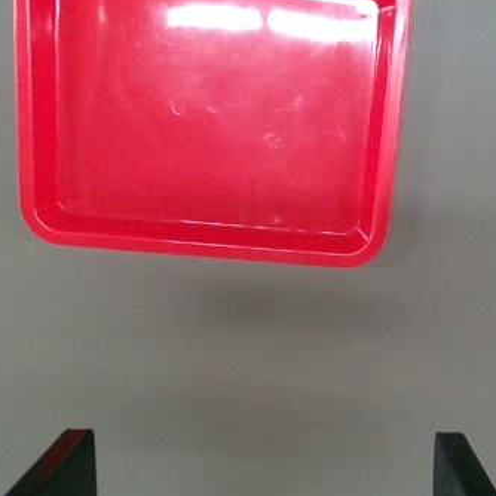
To line the gripper up with the red tray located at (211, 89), it needs to move 7.3 cm left.
Projected onto the approach axis, the distance from the fingertips to the red tray comes to 36.8 cm.
